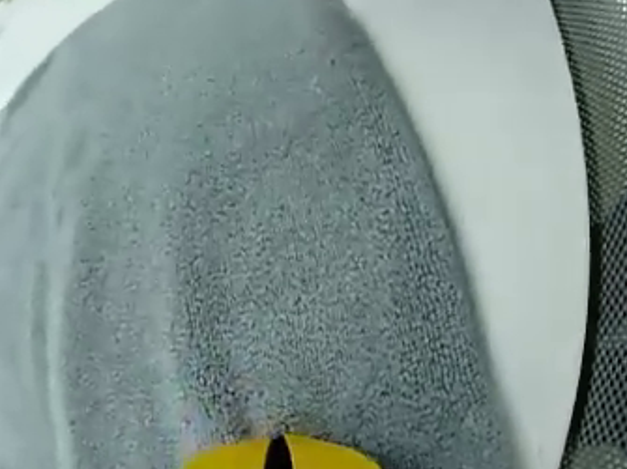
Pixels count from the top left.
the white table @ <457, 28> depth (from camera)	5.7 inches
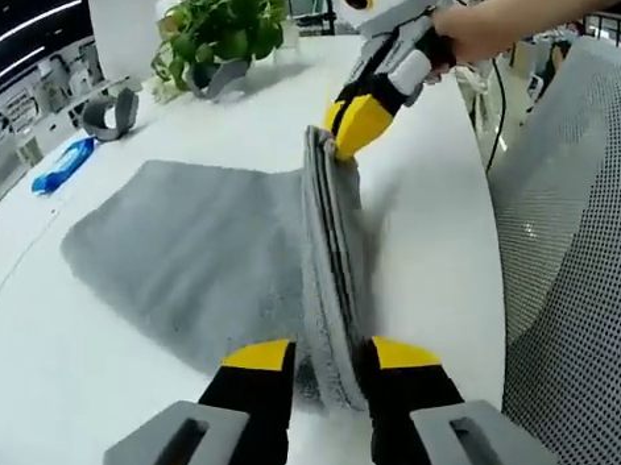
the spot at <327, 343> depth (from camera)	4.6 inches
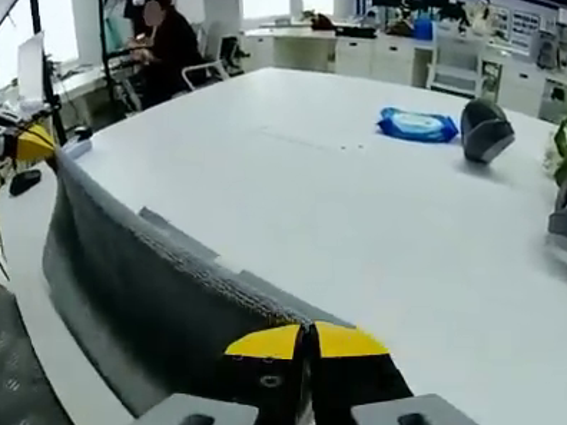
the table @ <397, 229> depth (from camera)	14.5 inches
